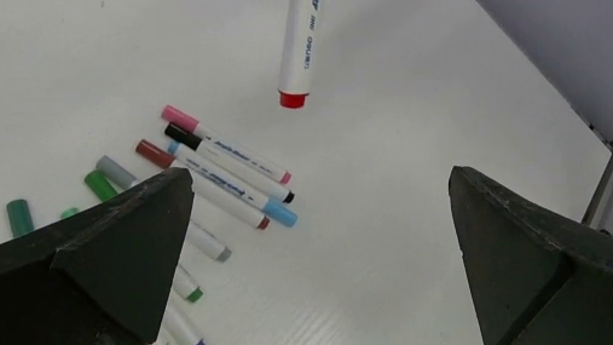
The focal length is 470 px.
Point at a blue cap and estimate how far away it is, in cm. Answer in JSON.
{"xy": [275, 210], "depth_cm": 40.1}
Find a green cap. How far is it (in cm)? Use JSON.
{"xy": [97, 182], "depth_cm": 34.7}
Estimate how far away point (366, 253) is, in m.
0.430
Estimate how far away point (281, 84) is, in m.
0.183
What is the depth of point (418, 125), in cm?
52.8
